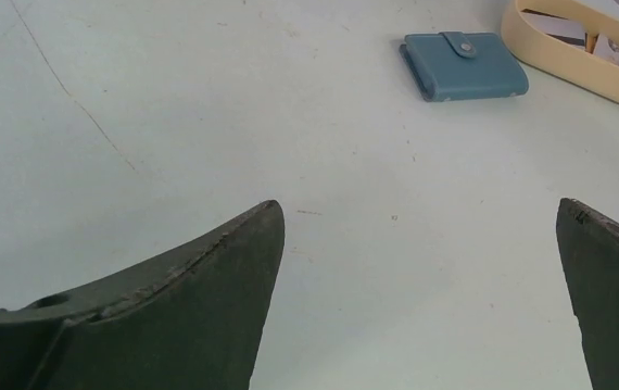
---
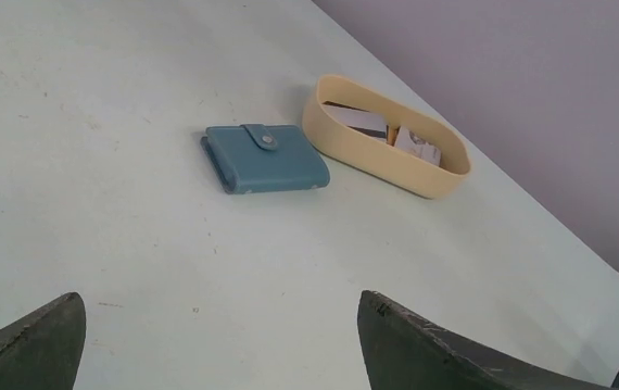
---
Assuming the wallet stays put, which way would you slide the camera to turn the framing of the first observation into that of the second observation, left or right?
right

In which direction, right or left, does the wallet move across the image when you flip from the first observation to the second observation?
left

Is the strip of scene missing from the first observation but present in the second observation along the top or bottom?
top

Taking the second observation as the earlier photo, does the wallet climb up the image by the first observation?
yes

